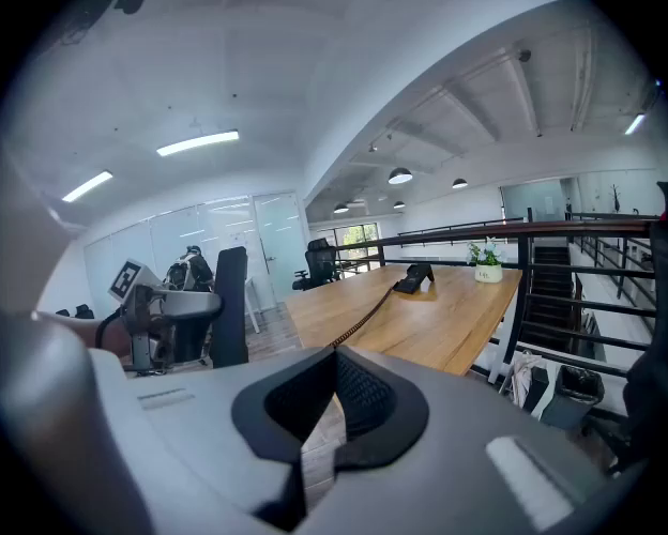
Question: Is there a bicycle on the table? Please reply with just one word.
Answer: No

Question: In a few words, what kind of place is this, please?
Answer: An indoor office space

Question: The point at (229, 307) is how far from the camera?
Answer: approx. 0.2 m

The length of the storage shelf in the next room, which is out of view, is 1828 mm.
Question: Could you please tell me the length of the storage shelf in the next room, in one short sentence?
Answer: The storage shelf is 1828 mm long.

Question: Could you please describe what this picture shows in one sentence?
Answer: A wide-angle view from a gripper shows a wooden table with a black corded device and a small potted plant on it, beside black railings in a bright room with white walls.

